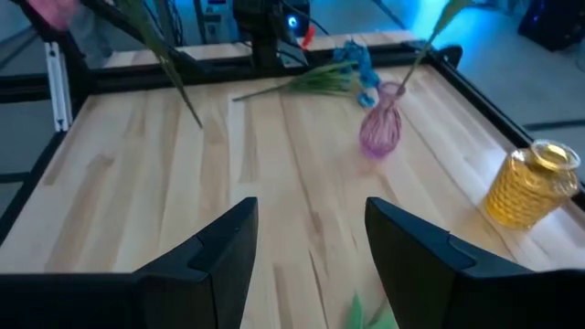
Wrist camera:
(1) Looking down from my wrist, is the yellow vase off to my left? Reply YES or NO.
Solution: NO
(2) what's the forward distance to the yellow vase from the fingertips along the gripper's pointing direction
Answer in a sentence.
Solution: The along-axis distance from the fingertips to the yellow vase works out to 19.1 cm.
